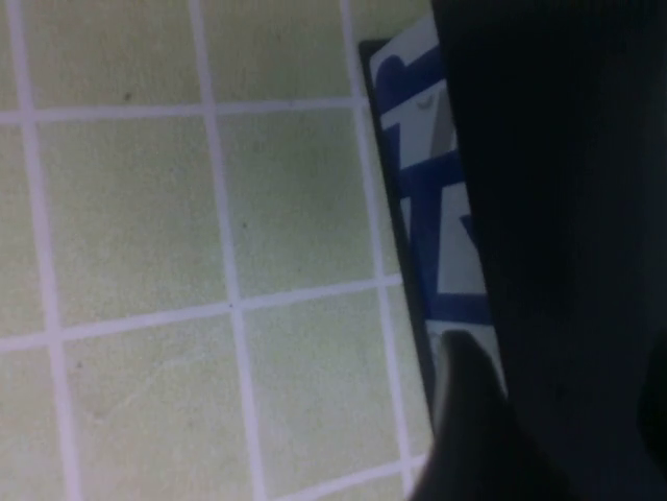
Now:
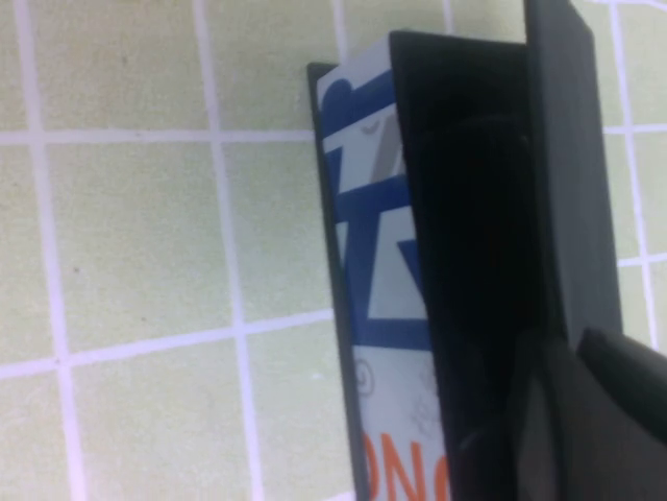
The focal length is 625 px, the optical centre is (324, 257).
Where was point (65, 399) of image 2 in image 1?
[237, 338]
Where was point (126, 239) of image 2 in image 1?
[284, 198]
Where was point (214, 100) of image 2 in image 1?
[355, 70]
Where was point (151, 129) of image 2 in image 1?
[302, 99]
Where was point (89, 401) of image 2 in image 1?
[257, 341]
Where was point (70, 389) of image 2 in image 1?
[241, 330]
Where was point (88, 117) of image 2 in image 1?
[250, 89]
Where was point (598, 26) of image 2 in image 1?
out of view
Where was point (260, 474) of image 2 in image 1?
[402, 414]
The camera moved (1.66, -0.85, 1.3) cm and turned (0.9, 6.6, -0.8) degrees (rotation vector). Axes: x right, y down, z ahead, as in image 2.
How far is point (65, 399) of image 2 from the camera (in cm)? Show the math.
In image 1: (237, 338)
Lens distortion: small
Corrected for the turn = (237, 338) rotated by (-0.9, -6.6, 0.8) degrees = (161, 348)
Shift in x = 161 − 65 = 96 px
Pixels from centre = 161 − 324 = -163 px
Depth = (focal length × move right − pixels from centre × move ahead) / shift = (625 × 1.66 − (-163) × 1.3) / 96 = (1037.5 − (-211.9)) / 96 = 1249.4 / 96 = 13.0 cm
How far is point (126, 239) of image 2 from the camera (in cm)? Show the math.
In image 1: (284, 198)
Lens distortion: small
Corrected for the turn = (284, 198) rotated by (-0.9, -6.6, 0.8) degrees = (212, 206)
Shift in x = 212 − 126 = 86 px
Pixels from centre = 212 − 324 = -112 px
Depth = (focal length × move right − pixels from centre × move ahead) / shift = (625 × 1.66 − (-112) × 1.3) / 86 = (1037.5 − (-145.6)) / 86 = 1183.1 / 86 = 13.8 cm
